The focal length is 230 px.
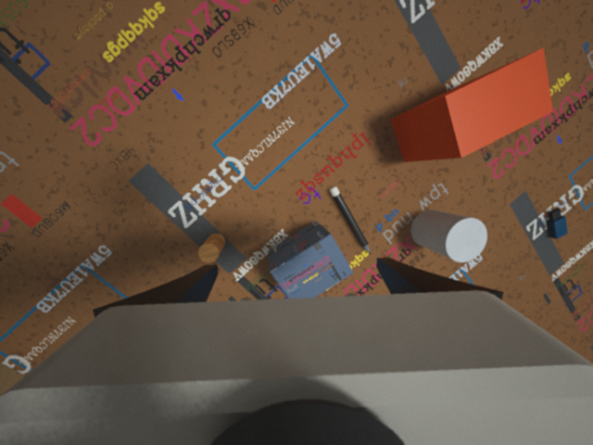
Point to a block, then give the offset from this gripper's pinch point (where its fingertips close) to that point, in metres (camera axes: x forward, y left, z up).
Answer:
(476, 111), offset (0.048, -0.139, 0.110)

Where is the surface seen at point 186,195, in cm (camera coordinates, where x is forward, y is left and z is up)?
(23.2, 11.1, 2.8)

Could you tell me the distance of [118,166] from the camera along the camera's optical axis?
0.714 feet

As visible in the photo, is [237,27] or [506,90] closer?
[506,90]

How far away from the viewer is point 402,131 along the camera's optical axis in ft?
0.773

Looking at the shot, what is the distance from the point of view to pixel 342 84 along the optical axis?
231 mm

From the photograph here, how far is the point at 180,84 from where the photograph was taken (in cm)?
21.1

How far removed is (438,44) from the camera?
0.237m

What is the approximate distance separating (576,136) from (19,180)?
605 mm

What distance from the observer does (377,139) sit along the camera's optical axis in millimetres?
248

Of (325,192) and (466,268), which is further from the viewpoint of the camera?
(466,268)

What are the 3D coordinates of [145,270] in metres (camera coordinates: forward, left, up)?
(0.241, 0.158, -0.050)

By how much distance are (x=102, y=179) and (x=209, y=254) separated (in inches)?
4.98

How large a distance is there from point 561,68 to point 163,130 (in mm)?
438

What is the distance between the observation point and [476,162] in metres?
0.270

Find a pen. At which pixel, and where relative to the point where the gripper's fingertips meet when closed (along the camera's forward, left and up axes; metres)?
(349, 218), offset (0.124, -0.058, 0.029)

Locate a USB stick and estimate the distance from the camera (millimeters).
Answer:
[556,224], 294 millimeters

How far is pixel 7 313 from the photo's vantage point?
23.1 cm

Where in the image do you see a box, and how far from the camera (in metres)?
[308,262], 0.203 metres

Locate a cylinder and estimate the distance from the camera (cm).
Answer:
(211, 247), 20.9 cm

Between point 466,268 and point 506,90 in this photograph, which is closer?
point 506,90

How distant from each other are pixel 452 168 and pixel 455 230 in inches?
3.50
